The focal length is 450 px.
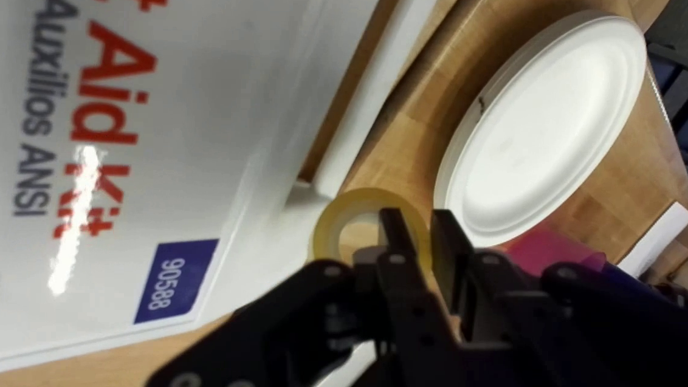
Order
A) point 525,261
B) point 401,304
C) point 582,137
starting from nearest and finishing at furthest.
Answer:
point 401,304
point 582,137
point 525,261

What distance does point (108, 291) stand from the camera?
138mm

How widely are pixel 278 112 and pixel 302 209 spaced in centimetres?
6.0

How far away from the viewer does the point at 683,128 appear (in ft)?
8.195

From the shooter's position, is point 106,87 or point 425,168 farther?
point 425,168

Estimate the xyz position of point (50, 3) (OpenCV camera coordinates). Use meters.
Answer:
(-0.057, -0.037, 0.085)

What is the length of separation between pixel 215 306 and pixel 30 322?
62 millimetres

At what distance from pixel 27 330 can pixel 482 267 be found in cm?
13.2

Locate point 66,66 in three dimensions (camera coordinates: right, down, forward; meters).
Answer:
(-0.059, -0.027, 0.093)

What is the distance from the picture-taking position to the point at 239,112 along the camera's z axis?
0.125 metres

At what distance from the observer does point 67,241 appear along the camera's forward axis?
119 millimetres

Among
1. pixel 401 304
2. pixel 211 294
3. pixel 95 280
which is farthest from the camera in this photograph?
pixel 211 294

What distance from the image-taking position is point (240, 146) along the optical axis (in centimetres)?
13.3

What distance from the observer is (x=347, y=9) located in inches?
5.05

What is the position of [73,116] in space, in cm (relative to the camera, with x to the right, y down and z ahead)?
(-6.1, -1.7, 10.0)

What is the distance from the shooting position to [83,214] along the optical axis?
4.60 inches

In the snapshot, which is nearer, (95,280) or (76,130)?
(76,130)

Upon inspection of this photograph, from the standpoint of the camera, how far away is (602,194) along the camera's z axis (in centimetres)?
45.3

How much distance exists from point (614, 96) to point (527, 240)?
16.0 cm

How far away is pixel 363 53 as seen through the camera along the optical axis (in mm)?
176

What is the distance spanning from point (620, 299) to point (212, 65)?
11.6 cm

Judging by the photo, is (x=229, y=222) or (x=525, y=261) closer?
(x=229, y=222)
